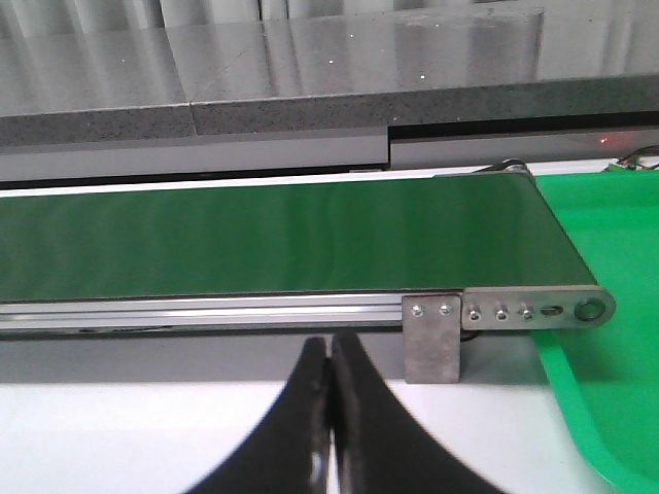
* **the metal bracket at 430,316 depth value (centimeters):** 29
* **the green plastic tray at 602,369 lateral side vs the fingertips:** right
* **approach-axis distance from the jaw tips to the green plastic tray at 602,369 (centimeters):** 16
* **lateral correction for the metal bracket at 430,316 (centimeters; count right as positive):** 6
